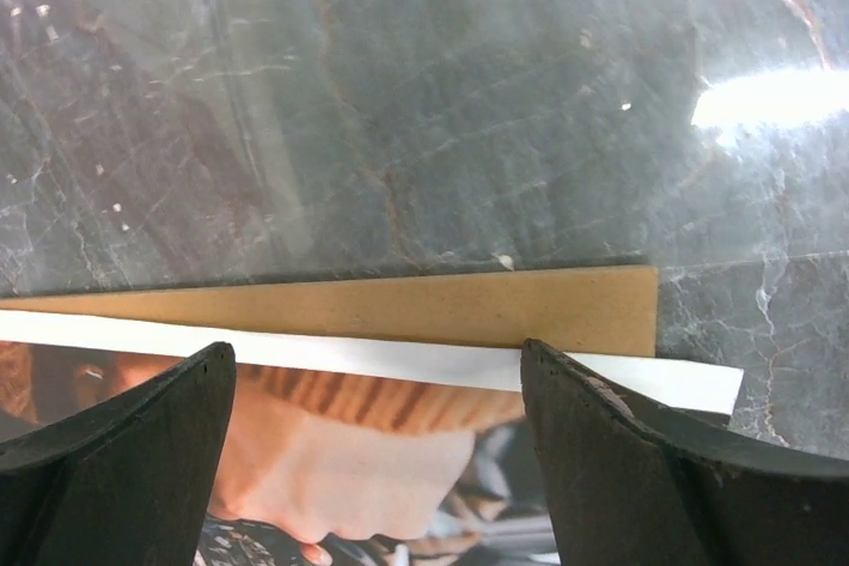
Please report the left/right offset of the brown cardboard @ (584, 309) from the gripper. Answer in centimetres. Close to 5.9 centimetres right.
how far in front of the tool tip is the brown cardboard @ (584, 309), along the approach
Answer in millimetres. Approximately 6 millimetres.
